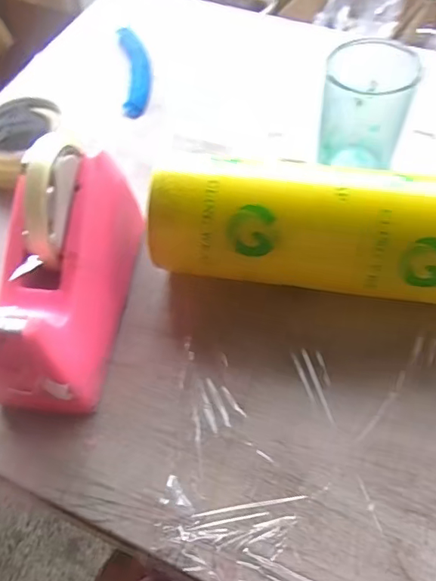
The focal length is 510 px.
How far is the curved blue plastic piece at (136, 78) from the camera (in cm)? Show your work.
Opposite edges: (126, 27), (135, 119)
Real span ≈ 10.3 cm
Span in pixels = sqrt((135 - 126)^2 + (119 - 27)^2) = 92 px
Distance from the camera = focal length * real span / span in pixels = 510 * 10.3 / 92 = 57.1 cm
